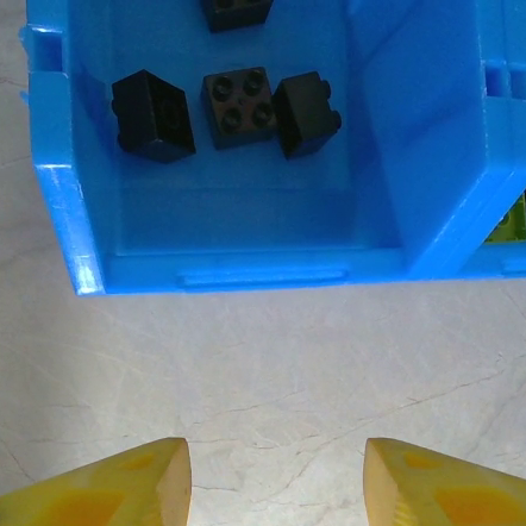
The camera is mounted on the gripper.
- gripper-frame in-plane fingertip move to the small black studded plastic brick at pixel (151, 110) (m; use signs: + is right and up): (-0.053, 0.053)
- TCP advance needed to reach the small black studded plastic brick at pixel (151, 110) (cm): 14.9
